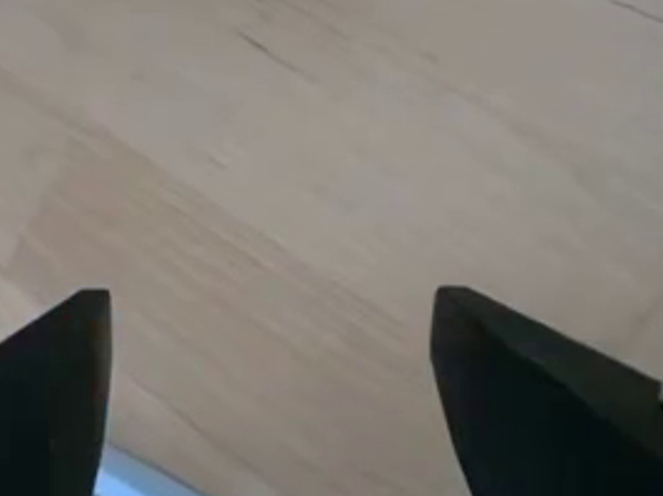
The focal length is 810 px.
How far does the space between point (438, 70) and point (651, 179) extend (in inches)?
1.80

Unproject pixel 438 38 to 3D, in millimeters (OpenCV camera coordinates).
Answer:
(22, -44, 172)

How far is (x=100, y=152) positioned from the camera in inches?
7.68

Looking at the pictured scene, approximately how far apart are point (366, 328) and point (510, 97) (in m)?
0.056

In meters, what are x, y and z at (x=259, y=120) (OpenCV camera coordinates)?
(-0.017, -0.029, 0.183)

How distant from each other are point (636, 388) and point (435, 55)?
10.6 centimetres

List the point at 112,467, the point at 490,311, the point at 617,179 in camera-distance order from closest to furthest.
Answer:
the point at 490,311, the point at 617,179, the point at 112,467

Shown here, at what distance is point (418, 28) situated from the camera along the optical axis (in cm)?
17.3

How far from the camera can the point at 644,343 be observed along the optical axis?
0.161 m

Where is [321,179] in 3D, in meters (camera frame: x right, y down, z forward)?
(-0.003, -0.015, 0.179)

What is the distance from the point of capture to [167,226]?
19.0cm

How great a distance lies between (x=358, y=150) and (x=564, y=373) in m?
0.101

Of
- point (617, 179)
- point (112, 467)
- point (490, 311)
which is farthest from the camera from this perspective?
point (112, 467)

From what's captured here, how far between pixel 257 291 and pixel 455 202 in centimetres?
4.8

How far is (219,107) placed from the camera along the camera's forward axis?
0.610ft

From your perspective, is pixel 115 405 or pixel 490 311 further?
pixel 115 405

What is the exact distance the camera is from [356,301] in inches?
6.96

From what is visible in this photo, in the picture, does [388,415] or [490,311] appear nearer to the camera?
[490,311]

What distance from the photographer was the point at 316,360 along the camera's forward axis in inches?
7.05

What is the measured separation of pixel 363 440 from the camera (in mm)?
176

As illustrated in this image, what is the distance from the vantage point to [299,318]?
18.0 cm

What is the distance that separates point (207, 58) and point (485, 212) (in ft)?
0.238

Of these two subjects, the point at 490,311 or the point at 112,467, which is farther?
the point at 112,467
